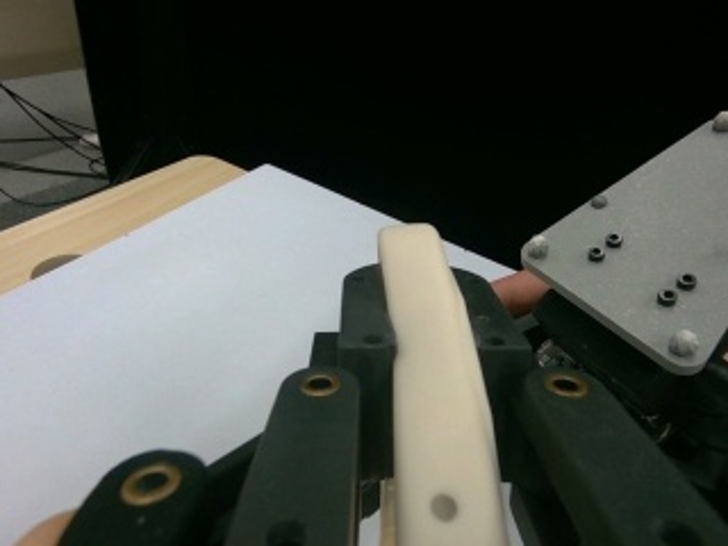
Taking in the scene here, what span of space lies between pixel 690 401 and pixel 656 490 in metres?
0.121

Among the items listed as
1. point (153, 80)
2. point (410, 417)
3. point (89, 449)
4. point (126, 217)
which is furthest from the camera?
point (153, 80)

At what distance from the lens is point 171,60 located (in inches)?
48.39

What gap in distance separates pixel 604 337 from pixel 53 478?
272mm

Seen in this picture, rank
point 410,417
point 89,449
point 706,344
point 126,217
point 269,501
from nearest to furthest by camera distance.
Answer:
point 269,501 < point 410,417 < point 706,344 < point 89,449 < point 126,217

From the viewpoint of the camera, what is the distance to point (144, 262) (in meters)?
0.401

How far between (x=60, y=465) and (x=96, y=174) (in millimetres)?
1688

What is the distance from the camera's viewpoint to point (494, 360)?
0.082m

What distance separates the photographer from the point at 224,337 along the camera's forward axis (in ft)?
1.163

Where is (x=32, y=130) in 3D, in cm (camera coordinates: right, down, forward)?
(-124.0, -53.3, 185.0)

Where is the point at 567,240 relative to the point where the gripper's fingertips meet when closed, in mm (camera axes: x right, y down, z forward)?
(50, -17, 33)

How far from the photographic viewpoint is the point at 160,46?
120.2cm

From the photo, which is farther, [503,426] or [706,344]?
[706,344]

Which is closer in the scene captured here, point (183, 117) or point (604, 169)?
point (604, 169)

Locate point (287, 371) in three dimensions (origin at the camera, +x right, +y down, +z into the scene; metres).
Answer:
(-0.052, 0.068, 0.340)

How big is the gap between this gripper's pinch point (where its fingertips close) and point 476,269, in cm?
36.8

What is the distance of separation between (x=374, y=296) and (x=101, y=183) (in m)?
1.826

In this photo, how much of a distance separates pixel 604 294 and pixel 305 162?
1.155m

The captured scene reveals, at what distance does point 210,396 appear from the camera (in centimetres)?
31.2

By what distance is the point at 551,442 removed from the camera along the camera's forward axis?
6.4 centimetres

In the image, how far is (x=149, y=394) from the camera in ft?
1.002

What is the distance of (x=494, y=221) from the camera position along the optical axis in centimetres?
101.3

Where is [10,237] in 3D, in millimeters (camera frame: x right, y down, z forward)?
(-305, -30, 426)

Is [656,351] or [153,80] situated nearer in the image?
[656,351]

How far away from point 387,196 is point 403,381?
1082mm

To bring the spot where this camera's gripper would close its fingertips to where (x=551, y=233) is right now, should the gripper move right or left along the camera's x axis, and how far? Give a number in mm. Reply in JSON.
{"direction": "right", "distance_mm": 46}

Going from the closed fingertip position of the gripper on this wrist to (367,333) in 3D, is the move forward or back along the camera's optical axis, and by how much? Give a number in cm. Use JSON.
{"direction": "back", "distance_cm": 2.8}
